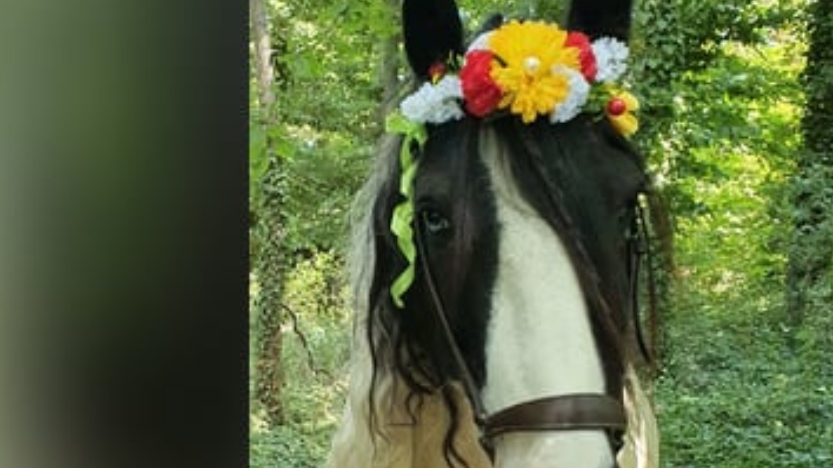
Input: Depth estimate for the flower crown at <509, 90>, please. (in cm) A rough figure will do. Don't use digits.
Output: One hundred forty-eight centimetres
Input: I'm curious how long the flower crown at <509, 90> is. (in cm) A rough figure will do. Don't use digits.
Output: Forty centimetres
